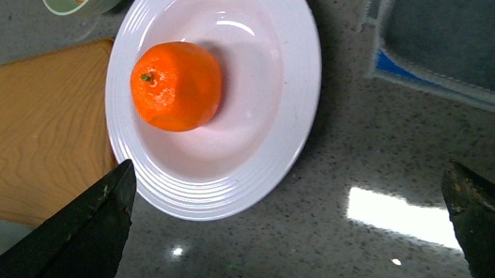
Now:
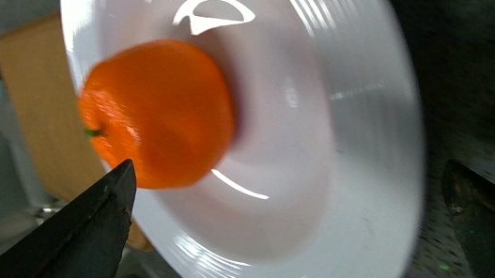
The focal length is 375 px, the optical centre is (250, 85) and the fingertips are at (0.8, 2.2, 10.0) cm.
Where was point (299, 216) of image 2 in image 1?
[254, 142]
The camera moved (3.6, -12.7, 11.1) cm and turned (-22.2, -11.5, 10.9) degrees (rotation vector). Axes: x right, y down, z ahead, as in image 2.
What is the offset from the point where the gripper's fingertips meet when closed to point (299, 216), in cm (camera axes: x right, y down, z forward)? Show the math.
In image 1: (254, 142)
Lens distortion: small
Corrected for the turn = (254, 142) rotated by (22.2, 11.5, -10.9) degrees = (329, -15)
Parallax in y = -15 − 216 = -231 px
Pixels from centre = -15 − 85 = -100 px
Depth = (focal length × move down − pixels from centre × move ahead) ÷ parallax = (375 × (-12.7) − (-100) × 11.1) ÷ (-231) = (-4762.5 − (-1110)) ÷ (-231) = -3652.5 ÷ (-231) = 15.8 cm
Right of the camera = (x − centre x) × depth ÷ focal length = (299 − 250) × 15.8 ÷ 375 = 2.1 cm
Down from the camera = (y − centre y) × depth ÷ focal length = (216 − 85) × 15.8 ÷ 375 = 5.5 cm
From the fingertips = (right, down, depth) − fingertips = (2.1, 5.5, 15.8) − (0.8, 2.2, 10.0) = (1.3, 3.3, 5.8) cm
Between the fingers? no
